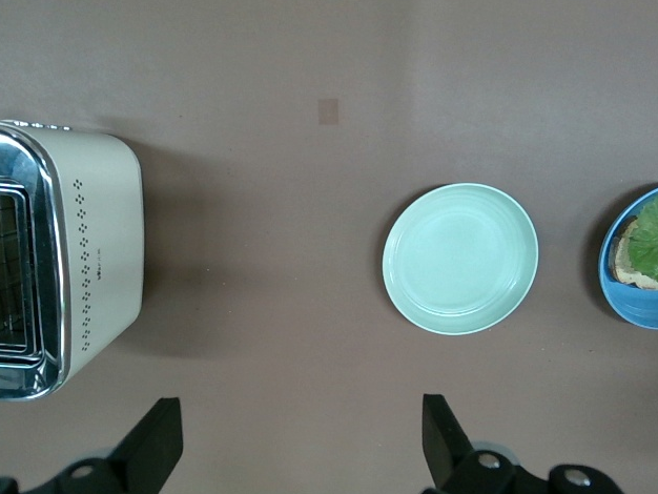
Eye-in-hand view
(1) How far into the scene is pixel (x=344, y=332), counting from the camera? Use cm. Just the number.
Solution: 55.3
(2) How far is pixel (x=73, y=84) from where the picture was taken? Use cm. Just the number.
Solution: 47.5
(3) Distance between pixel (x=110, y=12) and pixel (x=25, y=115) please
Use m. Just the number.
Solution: 0.159
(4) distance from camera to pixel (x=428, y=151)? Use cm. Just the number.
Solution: 50.3
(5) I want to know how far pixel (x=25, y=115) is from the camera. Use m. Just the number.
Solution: 0.482
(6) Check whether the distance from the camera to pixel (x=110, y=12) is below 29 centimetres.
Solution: Nope.
